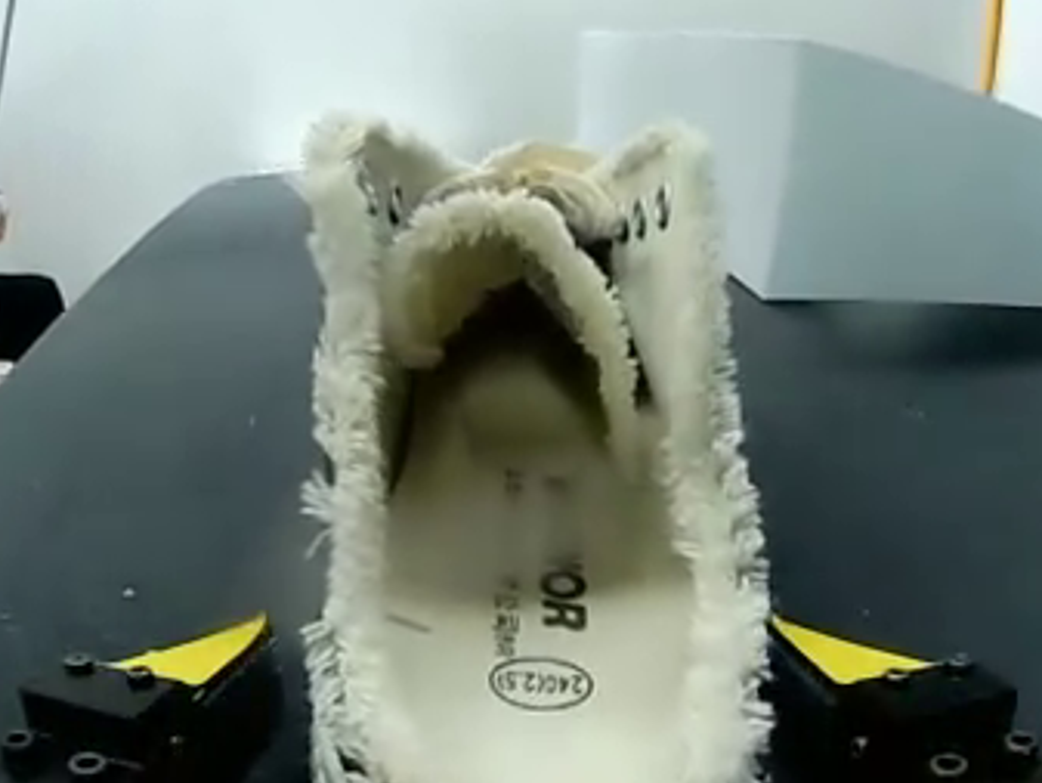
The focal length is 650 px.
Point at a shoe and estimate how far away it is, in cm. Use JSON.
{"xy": [530, 601], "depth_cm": 11.9}
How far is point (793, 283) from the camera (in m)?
0.328
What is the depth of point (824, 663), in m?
0.082
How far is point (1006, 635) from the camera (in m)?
0.133
